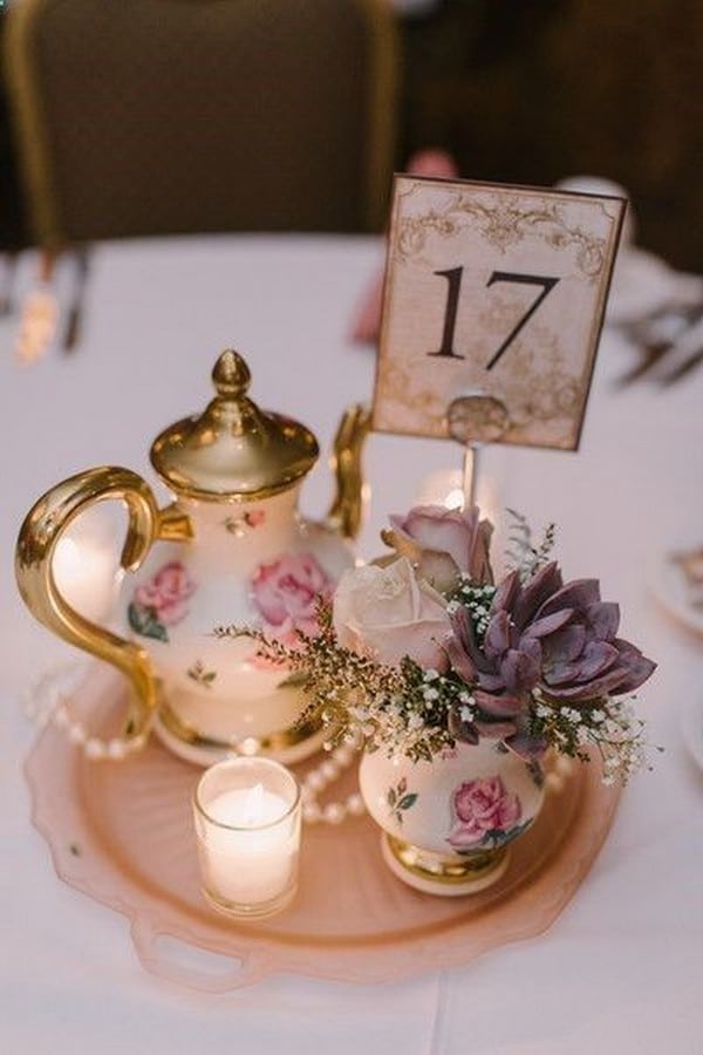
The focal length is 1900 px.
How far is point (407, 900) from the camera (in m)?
0.935
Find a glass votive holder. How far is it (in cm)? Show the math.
Location: (247, 836)
Edge pixels: (245, 759), (251, 918)
Apparent span = sqrt((251 - 245)^2 + (918 - 759)^2) = 159 px
True span ≈ 7.7 cm
Depth = focal length * true span / apparent span = 1900 * 7.7 / 159 = 92.0 cm
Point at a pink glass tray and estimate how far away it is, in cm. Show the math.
Location: (335, 882)
Edge pixels: (40, 830), (560, 905)
Apparent span = sqrt((560 - 40)^2 + (905 - 830)^2) = 525 px
True span ≈ 26.1 cm
Depth = focal length * true span / apparent span = 1900 * 26.1 / 525 = 94.5 cm
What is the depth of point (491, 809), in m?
0.899
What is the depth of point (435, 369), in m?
1.021
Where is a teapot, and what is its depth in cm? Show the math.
Location: (209, 572)
Edge pixels: (170, 744), (244, 361)
Apparent span = sqrt((244 - 170)^2 + (744 - 361)^2) = 390 px
True span ≈ 19.9 cm
Depth = focal length * true span / apparent span = 1900 * 19.9 / 390 = 96.9 cm
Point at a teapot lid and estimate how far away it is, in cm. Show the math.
Location: (233, 444)
Edge pixels: (150, 451), (314, 437)
Apparent span = sqrt((314 - 150)^2 + (451 - 437)^2) = 165 px
True span ≈ 8.1 cm
Depth = focal length * true span / apparent span = 1900 * 8.1 / 165 = 93.3 cm
